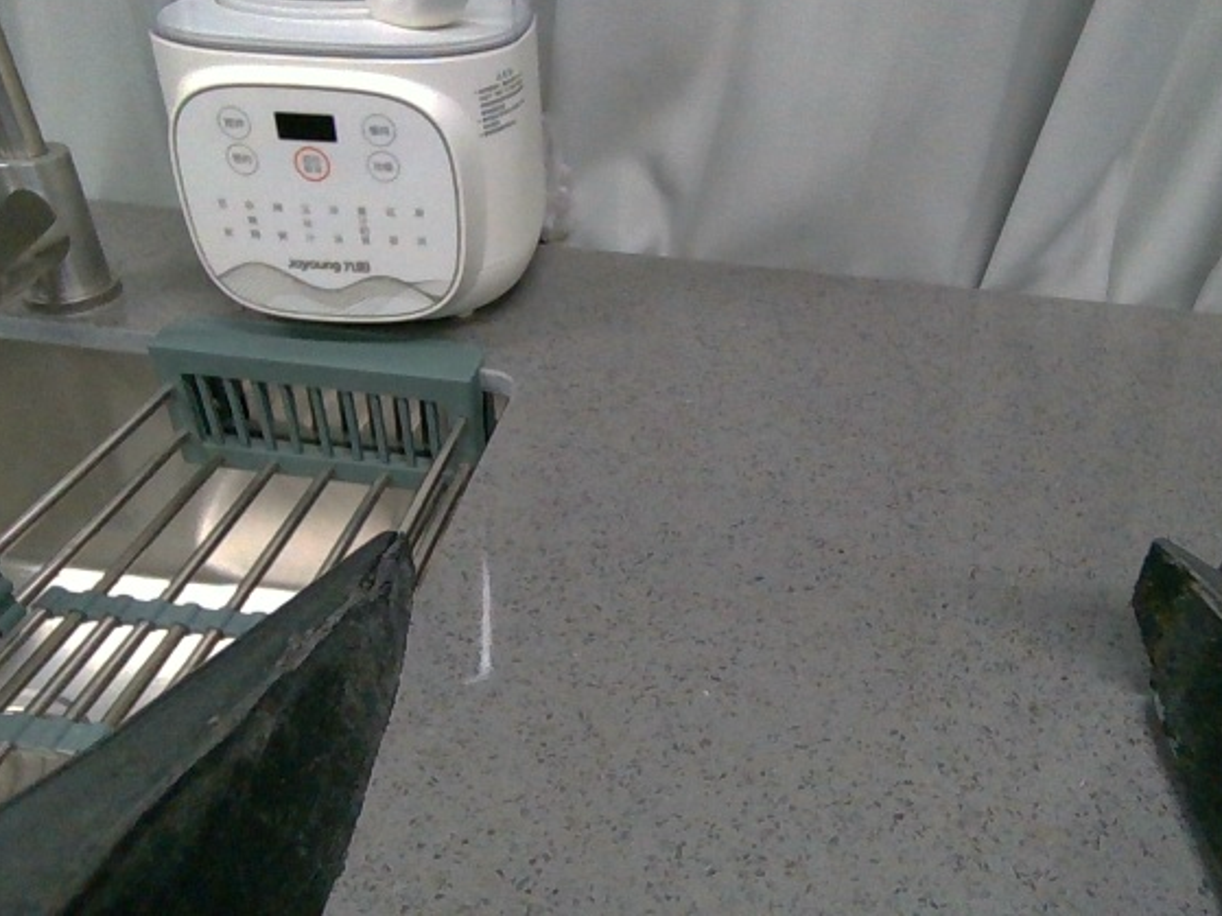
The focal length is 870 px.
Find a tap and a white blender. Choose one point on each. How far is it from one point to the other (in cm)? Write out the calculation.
Tap: at (42, 239), depth ≈ 51.0 cm
White blender: at (353, 90), depth ≈ 43.7 cm
Gap in the image plane ≈ 22.1 cm
Depth gap = 51.0 - 43.7 = 7.3 cm
Total distance = sqrt(gap in the image plane^2 + depth gap^2) = sqrt(22.1^2 + 7.3^2) = 23.3 cm
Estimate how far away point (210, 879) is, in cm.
6.5
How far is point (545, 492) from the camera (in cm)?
42.7
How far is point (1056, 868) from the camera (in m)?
0.28
